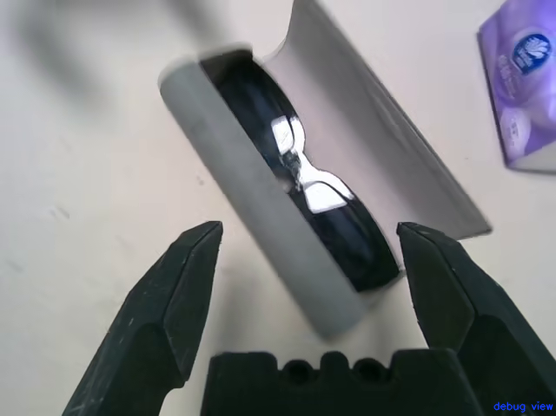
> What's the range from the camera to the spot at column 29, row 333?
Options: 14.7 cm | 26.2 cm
14.7 cm
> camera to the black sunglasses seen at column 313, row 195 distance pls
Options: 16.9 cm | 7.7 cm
16.9 cm
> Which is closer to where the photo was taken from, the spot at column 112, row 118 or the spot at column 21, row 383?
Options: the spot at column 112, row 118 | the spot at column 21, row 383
the spot at column 21, row 383
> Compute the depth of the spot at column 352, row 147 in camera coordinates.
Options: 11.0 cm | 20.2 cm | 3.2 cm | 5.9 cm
20.2 cm
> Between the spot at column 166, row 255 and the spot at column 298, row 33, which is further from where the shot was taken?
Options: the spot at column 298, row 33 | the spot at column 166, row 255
the spot at column 298, row 33
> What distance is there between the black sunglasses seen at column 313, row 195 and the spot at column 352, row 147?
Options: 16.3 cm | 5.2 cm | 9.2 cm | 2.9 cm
5.2 cm
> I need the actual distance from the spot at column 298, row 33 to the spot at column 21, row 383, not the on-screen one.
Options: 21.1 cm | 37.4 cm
21.1 cm
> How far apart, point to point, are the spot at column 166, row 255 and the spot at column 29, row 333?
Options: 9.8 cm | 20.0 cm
9.8 cm
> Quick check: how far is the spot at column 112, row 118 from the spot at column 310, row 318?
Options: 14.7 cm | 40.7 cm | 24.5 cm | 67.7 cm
14.7 cm
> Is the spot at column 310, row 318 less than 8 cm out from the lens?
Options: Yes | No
No
